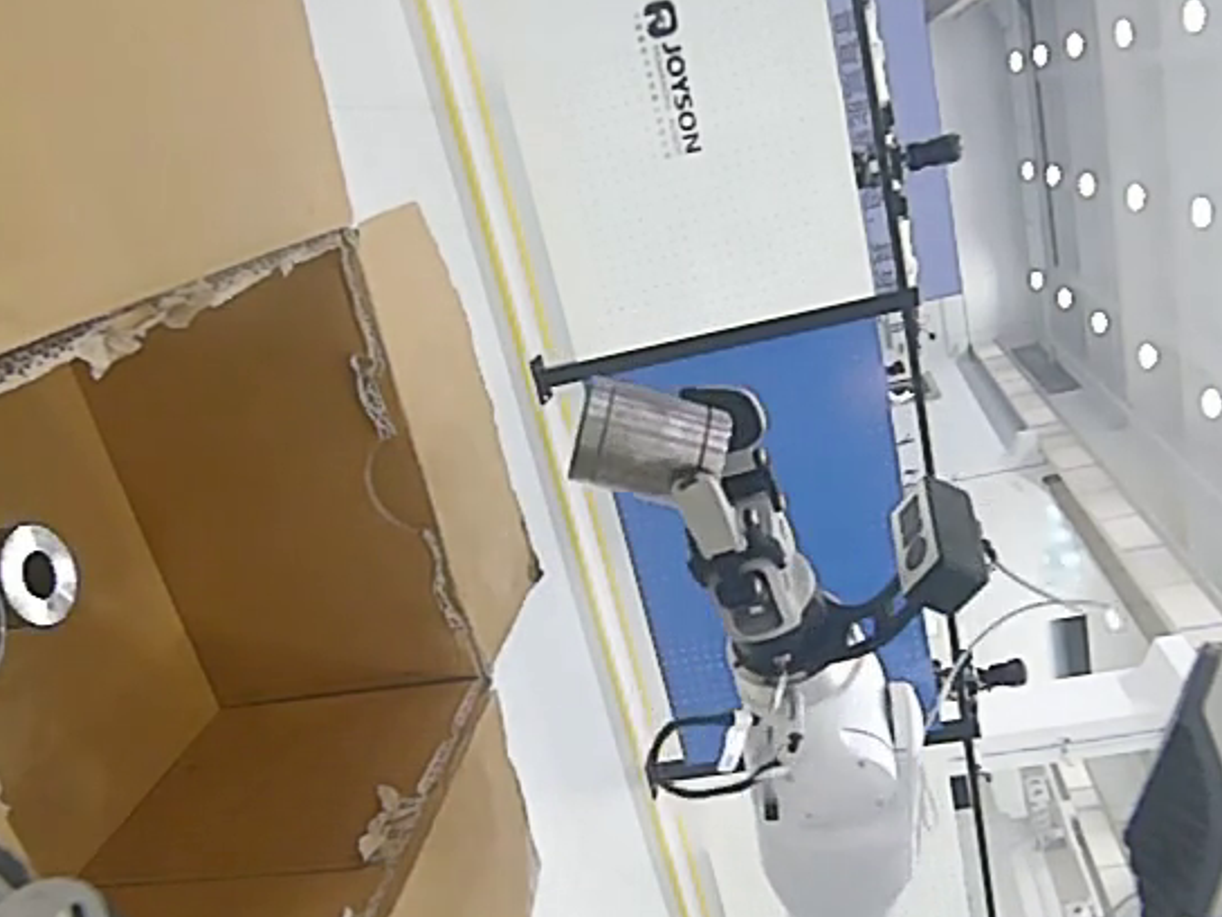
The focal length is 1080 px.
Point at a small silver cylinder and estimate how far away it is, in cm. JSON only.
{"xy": [636, 439], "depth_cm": 51.4}
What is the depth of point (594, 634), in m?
3.561
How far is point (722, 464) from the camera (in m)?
0.520
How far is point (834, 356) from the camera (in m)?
3.110
